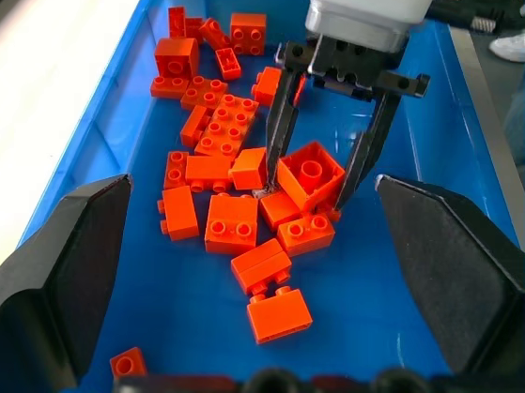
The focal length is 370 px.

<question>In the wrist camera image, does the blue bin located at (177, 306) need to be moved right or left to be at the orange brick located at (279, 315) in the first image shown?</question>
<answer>Right.</answer>
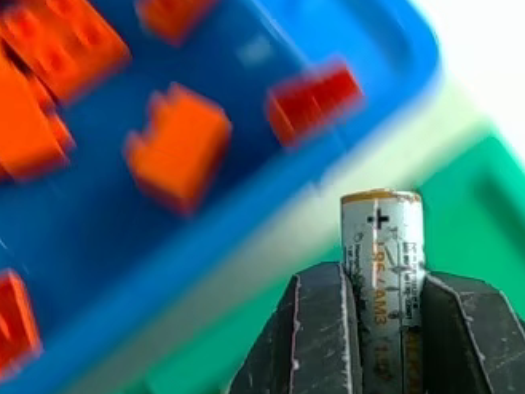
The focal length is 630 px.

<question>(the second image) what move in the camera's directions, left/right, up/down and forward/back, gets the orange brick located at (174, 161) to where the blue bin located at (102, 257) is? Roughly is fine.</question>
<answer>0.03 m to the left; 0.03 m down; 0.01 m forward.</answer>
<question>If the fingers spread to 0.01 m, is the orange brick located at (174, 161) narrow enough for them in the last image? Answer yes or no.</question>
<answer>No.</answer>
